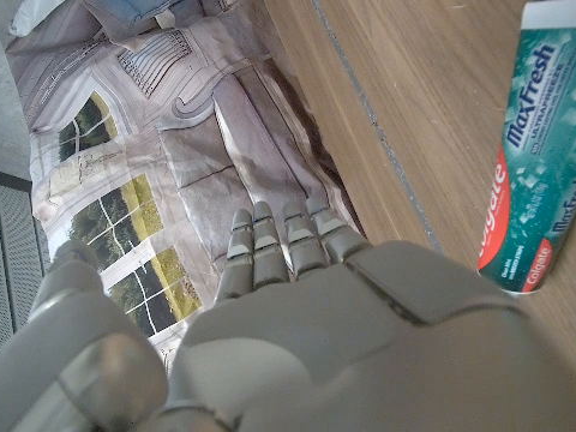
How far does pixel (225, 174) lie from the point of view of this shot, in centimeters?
Somewhere near 63.0 cm.
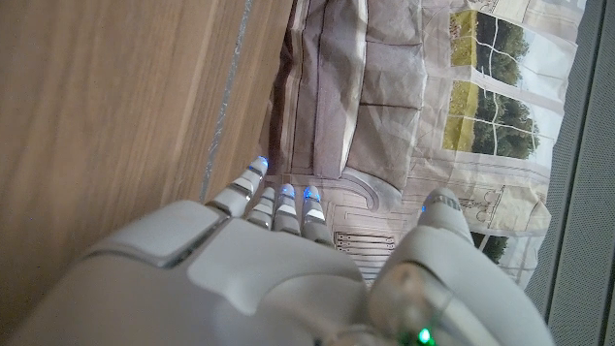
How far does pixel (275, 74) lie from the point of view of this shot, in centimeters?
Somewhere near 55.4 cm.
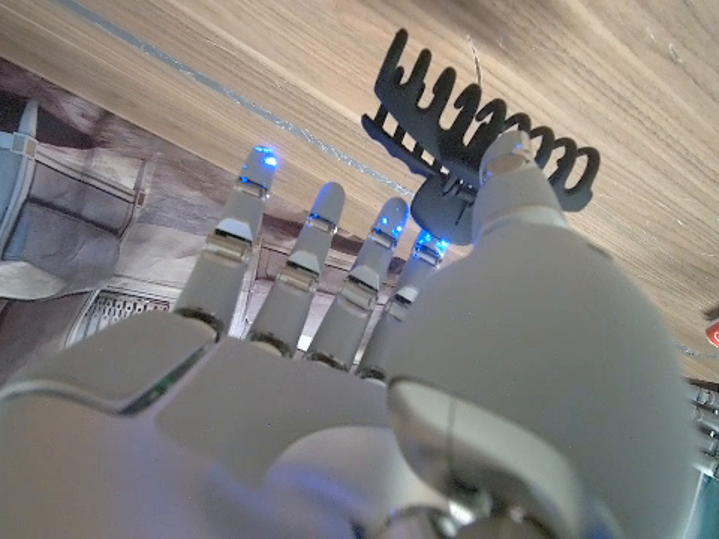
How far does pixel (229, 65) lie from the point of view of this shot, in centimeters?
Somewhere near 30.7 cm.
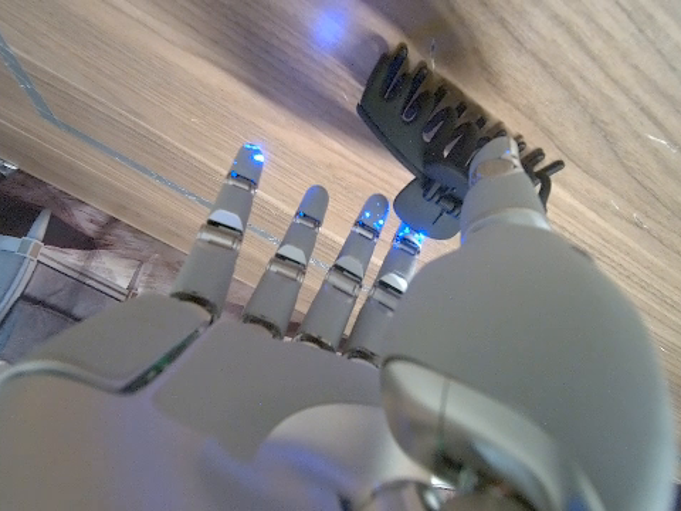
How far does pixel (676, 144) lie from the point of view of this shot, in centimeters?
Somewhere near 14.0 cm.
